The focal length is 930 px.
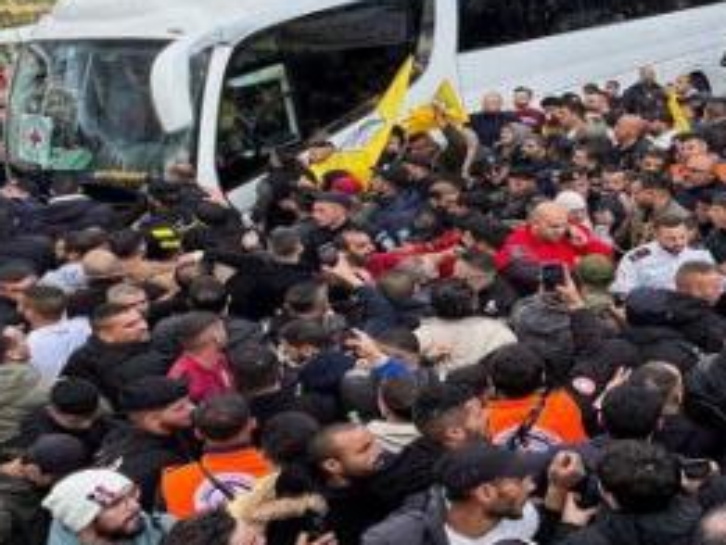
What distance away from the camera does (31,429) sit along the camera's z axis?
14.3 ft

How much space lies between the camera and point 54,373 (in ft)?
16.9

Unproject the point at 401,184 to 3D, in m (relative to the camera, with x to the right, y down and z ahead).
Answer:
(0.45, -0.80, 8.39)

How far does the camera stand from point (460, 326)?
4600 millimetres

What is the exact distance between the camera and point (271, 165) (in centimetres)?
920

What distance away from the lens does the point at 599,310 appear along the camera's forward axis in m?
4.70

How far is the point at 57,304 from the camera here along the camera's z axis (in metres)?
5.41

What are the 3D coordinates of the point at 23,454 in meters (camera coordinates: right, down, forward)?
(-1.22, 0.68, 4.04)

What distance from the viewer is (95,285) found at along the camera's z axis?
5966 mm

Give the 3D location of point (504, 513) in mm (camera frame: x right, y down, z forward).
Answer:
(464, 724, 2847)

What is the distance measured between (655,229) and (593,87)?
6.85 meters

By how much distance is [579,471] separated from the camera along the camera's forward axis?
305cm

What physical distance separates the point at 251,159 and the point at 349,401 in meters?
5.76

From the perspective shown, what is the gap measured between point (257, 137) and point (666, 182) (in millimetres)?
4145

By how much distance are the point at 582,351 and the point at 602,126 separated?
5813 mm

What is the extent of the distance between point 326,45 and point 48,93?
2.71 metres

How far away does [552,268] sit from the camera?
5.59 metres
